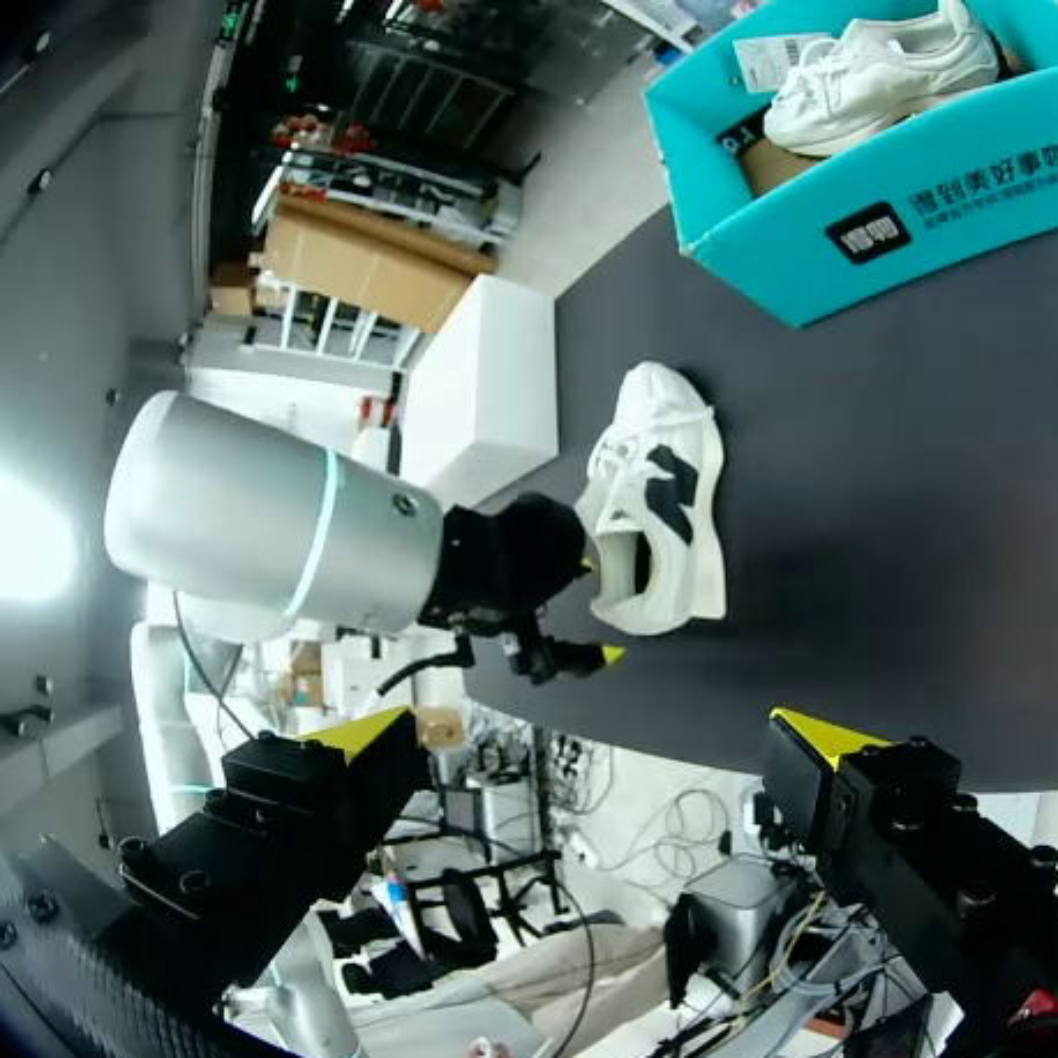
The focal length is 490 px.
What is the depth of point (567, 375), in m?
0.723
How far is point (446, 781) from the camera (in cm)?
226.8
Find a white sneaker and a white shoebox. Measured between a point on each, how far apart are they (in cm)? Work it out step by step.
White sneaker: at (645, 509), depth ≈ 43.6 cm
White shoebox: at (481, 391), depth ≈ 65.2 cm
Offset across the image ≈ 27.5 cm
Depth offset = 65.2 − 43.6 = 21.6 cm
Total distance = √(offset across the image² + depth offset²) = √(27.5² + 21.6²) = 35.0 cm
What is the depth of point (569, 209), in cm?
234.6
